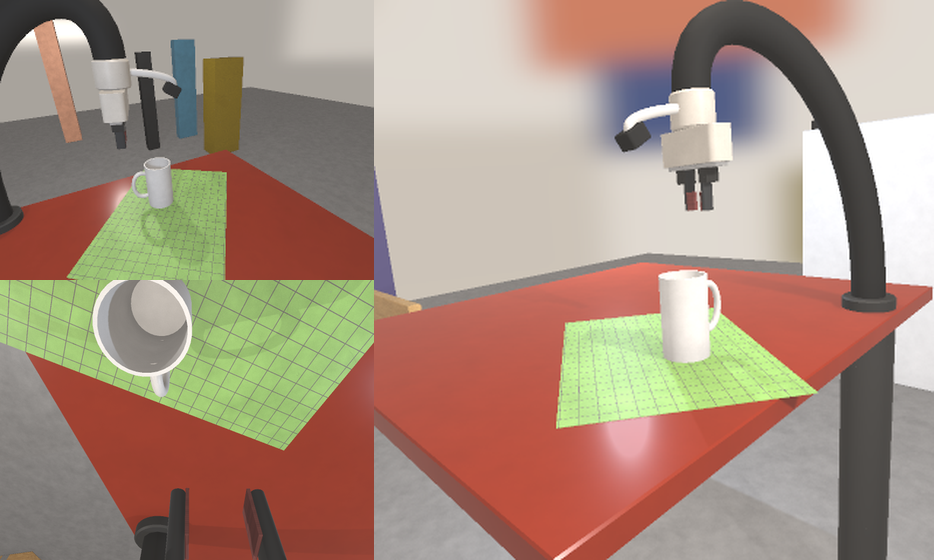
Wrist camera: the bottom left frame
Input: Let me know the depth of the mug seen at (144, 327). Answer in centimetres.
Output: Approximately 27.0 cm
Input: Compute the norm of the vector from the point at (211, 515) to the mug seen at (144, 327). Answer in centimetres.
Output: Approximately 33.6 cm
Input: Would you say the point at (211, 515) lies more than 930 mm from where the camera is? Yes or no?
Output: No
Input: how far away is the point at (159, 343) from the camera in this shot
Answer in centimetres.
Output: Approximately 24.7 cm
